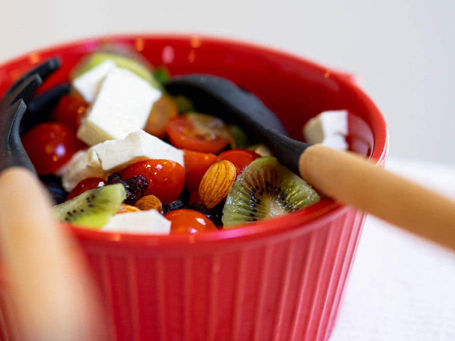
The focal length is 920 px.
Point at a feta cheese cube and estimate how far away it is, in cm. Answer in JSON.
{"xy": [118, 107], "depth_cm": 48.9}
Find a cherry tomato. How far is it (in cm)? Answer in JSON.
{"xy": [159, 177], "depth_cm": 44.8}
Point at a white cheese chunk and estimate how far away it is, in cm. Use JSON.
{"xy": [135, 151], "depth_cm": 44.9}
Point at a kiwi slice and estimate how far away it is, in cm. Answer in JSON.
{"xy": [265, 193], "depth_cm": 44.2}
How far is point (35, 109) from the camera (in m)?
0.51
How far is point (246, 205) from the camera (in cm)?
43.6
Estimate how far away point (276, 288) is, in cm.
39.9
